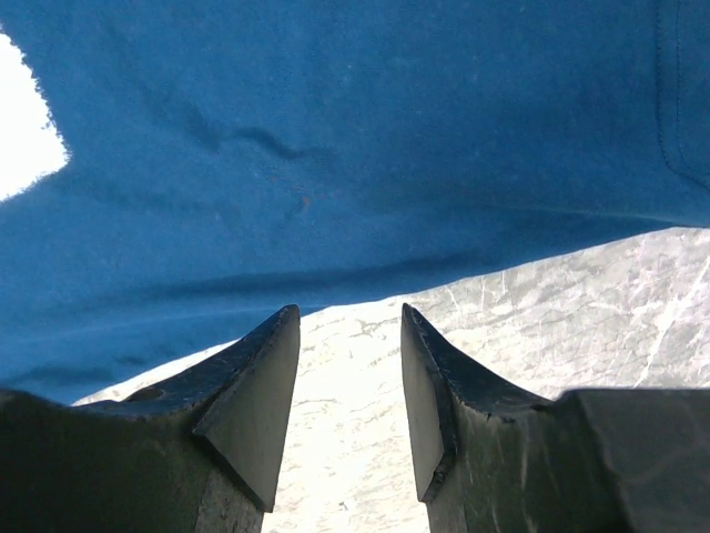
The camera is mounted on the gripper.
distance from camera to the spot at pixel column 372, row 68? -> 16.9 centimeters
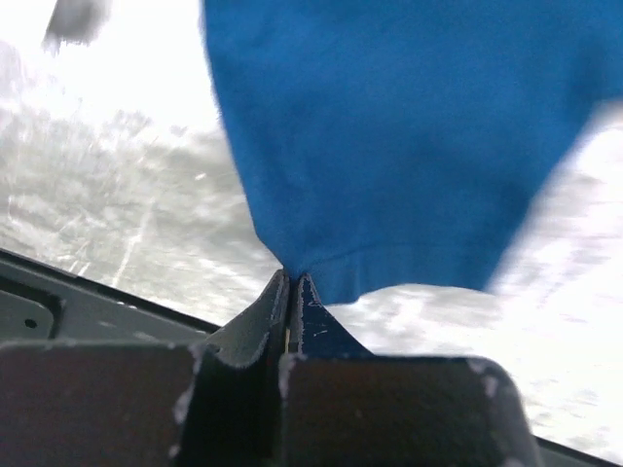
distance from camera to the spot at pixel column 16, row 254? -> 19.6 centimeters
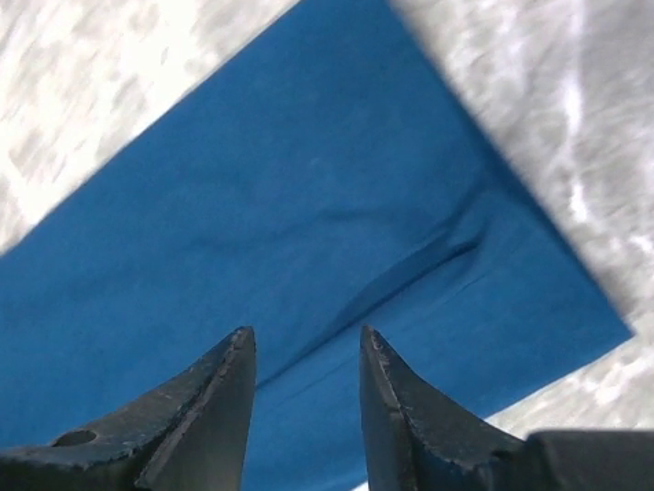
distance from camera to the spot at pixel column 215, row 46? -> 24.7 centimeters
